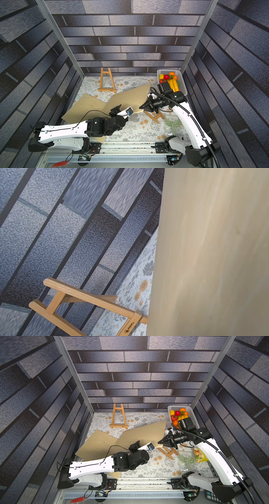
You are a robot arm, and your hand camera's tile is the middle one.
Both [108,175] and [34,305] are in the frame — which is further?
[108,175]

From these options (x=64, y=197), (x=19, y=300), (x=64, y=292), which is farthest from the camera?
(x=19, y=300)

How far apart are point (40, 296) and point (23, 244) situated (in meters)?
0.17

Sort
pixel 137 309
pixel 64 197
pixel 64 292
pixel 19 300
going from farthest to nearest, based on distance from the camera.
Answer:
pixel 19 300 > pixel 64 197 > pixel 137 309 > pixel 64 292

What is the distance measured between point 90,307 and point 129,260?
24.3cm

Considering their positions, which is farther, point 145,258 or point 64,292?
point 145,258

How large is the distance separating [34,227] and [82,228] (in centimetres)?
12.6

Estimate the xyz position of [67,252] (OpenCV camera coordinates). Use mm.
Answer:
(-216, 8, 650)

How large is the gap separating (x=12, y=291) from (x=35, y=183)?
319 mm

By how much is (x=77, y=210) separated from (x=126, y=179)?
0.19 metres

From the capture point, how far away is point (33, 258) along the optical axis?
0.62 metres

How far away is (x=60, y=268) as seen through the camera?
0.66 m

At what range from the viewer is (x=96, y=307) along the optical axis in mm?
744

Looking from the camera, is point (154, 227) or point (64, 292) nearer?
point (64, 292)

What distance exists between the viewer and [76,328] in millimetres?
492

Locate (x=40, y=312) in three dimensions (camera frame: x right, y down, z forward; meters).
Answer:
(-0.226, 0.145, 0.474)

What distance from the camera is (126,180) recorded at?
2.101ft

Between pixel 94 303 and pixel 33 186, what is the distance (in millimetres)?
355

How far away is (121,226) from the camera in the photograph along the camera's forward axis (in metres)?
0.68

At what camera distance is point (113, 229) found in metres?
0.67

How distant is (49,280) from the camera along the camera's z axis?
45.9cm

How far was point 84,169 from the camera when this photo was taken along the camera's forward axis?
23.50 inches

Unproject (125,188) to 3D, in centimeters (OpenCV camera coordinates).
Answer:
(-2.4, -20.6, 64.5)
